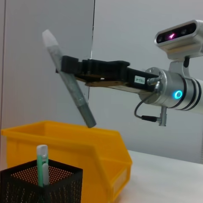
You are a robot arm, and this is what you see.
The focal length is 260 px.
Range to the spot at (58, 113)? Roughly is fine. The spot at (58, 113) sits about 75 centimetres away.
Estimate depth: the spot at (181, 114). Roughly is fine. That's 87 centimetres.
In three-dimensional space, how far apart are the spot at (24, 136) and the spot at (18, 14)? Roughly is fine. Close to 28 centimetres.
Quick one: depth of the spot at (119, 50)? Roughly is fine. Close to 90 centimetres.
